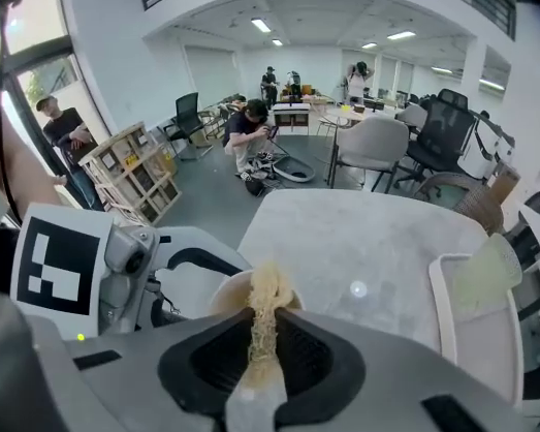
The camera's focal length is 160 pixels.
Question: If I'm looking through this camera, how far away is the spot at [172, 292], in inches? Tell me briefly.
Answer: The spot at [172, 292] sits 36.9 inches from the camera.

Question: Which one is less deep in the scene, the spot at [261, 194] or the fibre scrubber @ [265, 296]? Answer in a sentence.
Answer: Weighing the spot at [261, 194] against the fibre scrubber @ [265, 296] for camera distance, the nearer is the fibre scrubber @ [265, 296].

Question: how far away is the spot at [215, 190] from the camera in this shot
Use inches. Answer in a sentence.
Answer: The z-distance from the camera to the spot at [215, 190] is 64.7 inches.

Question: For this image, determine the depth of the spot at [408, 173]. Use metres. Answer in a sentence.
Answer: Along the camera's viewing axis, the spot at [408, 173] is 1.451 metres out.

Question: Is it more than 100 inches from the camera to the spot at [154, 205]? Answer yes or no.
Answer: No

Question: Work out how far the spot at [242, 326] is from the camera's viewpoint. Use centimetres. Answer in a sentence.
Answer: The distance from the camera to the spot at [242, 326] is 8.2 centimetres.

